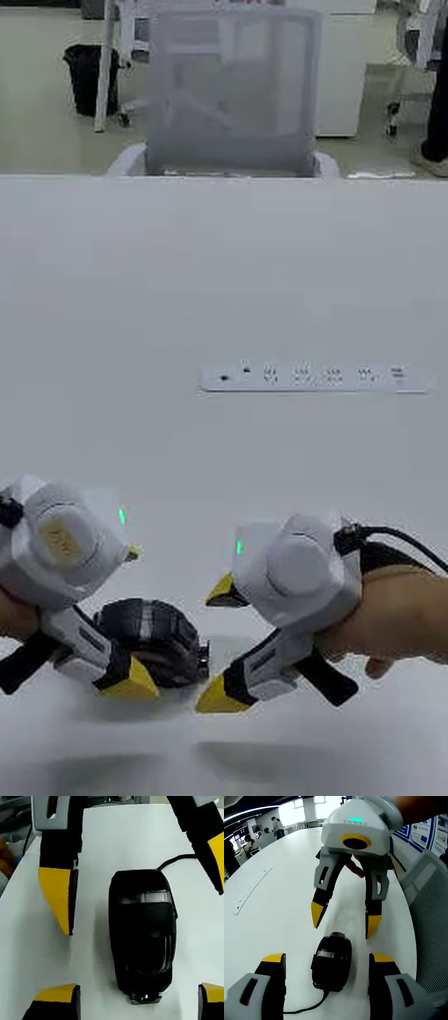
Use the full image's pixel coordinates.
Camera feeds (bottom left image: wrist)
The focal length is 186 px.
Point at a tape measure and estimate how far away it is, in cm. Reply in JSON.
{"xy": [142, 931], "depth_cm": 11.0}
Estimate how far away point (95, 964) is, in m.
0.169
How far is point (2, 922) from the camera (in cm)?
19.5
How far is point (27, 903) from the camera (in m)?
0.218
